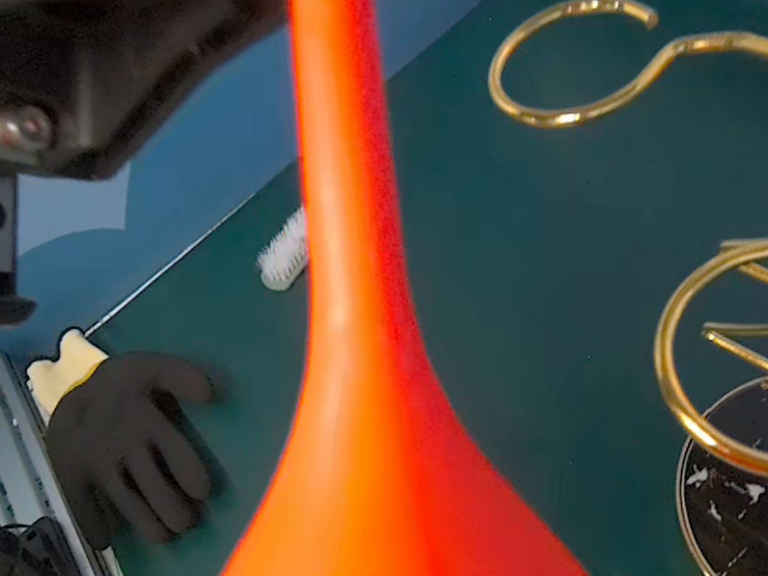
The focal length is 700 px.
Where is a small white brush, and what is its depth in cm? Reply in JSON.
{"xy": [281, 259], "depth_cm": 62.8}
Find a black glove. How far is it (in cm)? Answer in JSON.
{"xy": [130, 467], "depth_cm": 54.0}
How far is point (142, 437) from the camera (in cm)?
55.0
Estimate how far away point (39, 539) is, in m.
0.549
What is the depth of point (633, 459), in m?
0.458
